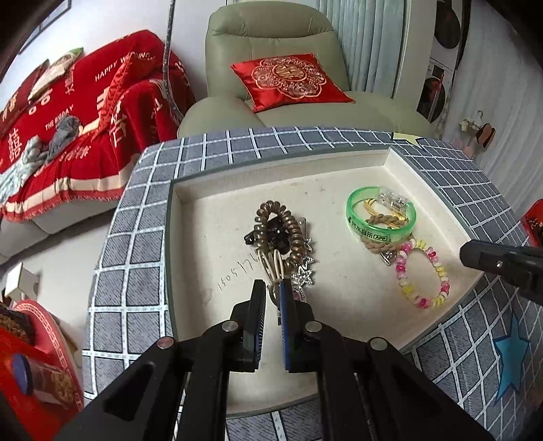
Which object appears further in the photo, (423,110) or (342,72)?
(423,110)

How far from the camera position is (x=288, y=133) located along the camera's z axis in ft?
1.067

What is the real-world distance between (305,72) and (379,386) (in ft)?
3.163

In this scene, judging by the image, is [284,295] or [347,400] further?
[284,295]

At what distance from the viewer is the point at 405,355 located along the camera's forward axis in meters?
0.122

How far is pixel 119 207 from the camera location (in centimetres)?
21.2

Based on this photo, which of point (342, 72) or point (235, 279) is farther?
point (342, 72)

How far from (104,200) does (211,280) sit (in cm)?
85.1

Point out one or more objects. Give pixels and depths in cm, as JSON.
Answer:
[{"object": "red embroidered cushion", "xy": [289, 81], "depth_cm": 65.9}, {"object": "hair clip", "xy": [273, 268], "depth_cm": 15.6}, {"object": "pale green armchair", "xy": [272, 67], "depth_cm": 67.2}, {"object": "tray", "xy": [434, 199], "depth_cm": 19.7}]

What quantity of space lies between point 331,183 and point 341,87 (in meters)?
1.073

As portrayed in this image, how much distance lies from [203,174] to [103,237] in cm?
105.2

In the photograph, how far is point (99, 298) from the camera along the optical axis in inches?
5.52

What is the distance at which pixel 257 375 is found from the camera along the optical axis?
0.391 feet

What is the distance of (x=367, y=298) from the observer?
152 millimetres

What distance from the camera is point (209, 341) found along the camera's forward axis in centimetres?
6.9

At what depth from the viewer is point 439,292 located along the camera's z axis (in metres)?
0.150

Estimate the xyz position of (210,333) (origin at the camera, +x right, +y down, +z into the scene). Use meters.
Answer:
(-0.025, 0.040, 0.073)

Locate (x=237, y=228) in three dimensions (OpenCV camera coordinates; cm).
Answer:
(-3.5, -0.4, 19.5)
